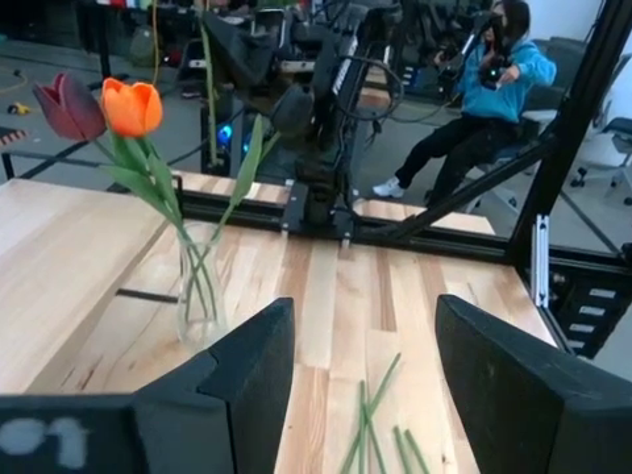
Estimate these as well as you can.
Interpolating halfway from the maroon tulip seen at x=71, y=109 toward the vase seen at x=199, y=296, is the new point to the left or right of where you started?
Right.
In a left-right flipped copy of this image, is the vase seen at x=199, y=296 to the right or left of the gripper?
Right.
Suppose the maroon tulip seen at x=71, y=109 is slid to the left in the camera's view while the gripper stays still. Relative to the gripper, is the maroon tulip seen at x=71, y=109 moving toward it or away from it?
Away from it.
